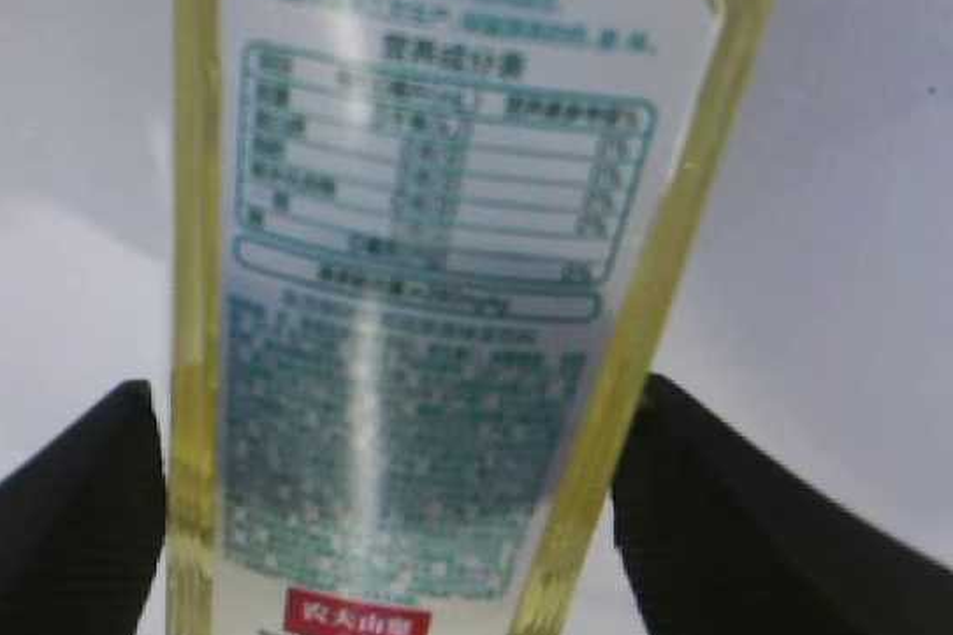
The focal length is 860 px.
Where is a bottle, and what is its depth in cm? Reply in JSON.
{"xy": [470, 46], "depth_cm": 7.2}
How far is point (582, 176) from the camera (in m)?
0.08
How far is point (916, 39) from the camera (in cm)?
13.9
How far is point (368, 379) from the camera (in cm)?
9.0
